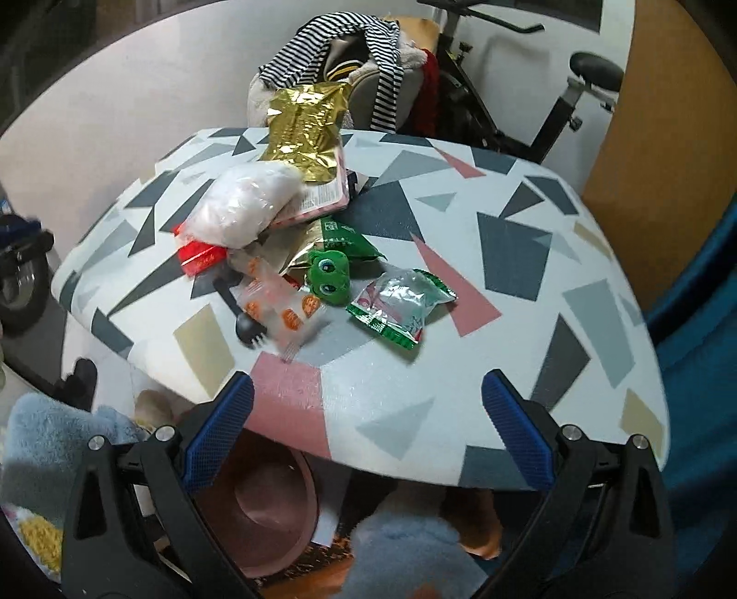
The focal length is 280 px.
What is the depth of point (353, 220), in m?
0.338
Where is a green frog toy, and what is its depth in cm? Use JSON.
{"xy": [325, 274], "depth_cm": 24.2}
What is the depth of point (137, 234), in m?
0.335
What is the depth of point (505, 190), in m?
0.401
